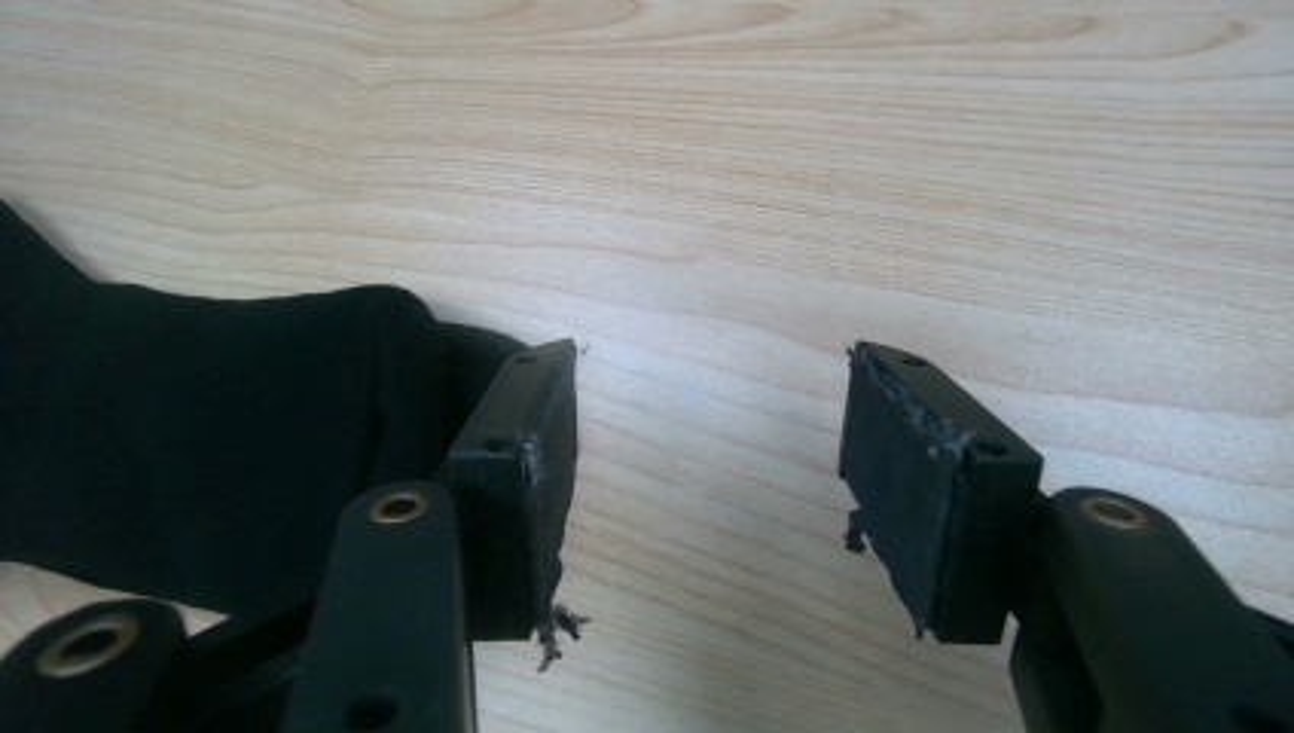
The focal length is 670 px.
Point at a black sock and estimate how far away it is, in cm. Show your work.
Pixel: (202, 416)
Edges: (189, 604), (254, 302)
Size in the image = √((254 − 189)² + (604 − 302)²) = 309 px
Real size ≈ 8.3 cm
Depth = focal length × real size / size in the image = 670 × 8.3 / 309 = 18.0 cm
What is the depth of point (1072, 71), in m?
0.18
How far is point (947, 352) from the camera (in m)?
0.15
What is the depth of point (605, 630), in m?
0.14
